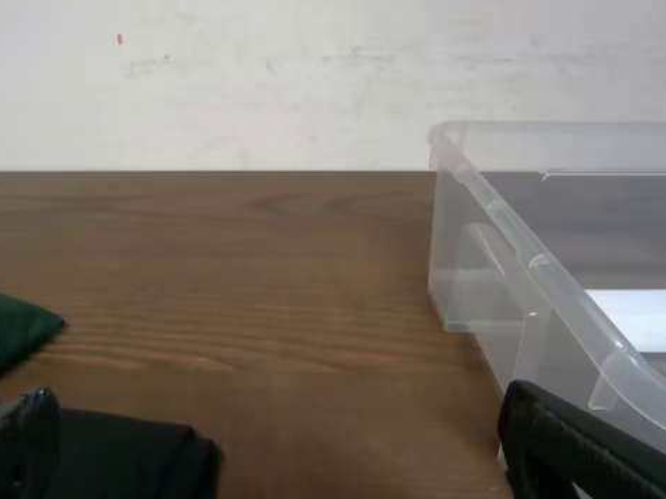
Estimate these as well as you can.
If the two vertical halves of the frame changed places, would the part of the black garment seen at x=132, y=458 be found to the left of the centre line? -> no
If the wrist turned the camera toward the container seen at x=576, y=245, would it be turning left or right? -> right
